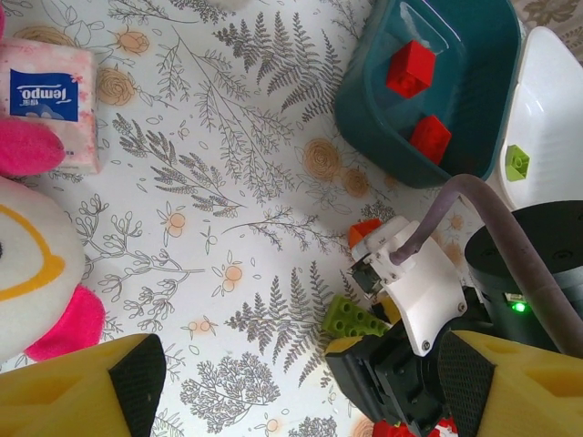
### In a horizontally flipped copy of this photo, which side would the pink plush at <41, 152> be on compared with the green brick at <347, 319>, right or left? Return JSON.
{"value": "right"}

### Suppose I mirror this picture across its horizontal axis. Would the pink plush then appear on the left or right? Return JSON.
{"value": "left"}

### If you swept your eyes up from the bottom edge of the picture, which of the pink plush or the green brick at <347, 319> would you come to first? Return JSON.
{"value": "the green brick"}

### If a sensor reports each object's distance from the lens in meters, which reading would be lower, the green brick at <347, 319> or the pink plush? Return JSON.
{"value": "the pink plush"}

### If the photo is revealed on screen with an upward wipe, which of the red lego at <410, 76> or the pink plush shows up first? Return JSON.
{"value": "the pink plush"}

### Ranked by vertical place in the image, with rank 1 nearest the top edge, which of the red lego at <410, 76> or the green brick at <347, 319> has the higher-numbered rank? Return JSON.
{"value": "the green brick"}

